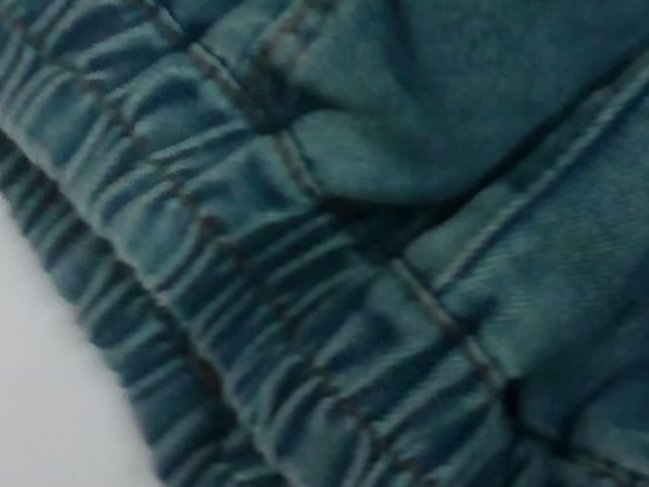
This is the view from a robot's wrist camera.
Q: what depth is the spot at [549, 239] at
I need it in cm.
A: Looks like 24.9 cm.
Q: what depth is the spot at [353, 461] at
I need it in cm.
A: Looks like 24.6 cm.
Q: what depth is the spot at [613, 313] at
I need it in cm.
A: Looks like 25.3 cm.
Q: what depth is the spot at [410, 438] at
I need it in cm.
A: Looks like 24.5 cm.
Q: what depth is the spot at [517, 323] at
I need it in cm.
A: Looks like 25.0 cm.
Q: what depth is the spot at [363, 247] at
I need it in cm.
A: Looks like 25.5 cm.
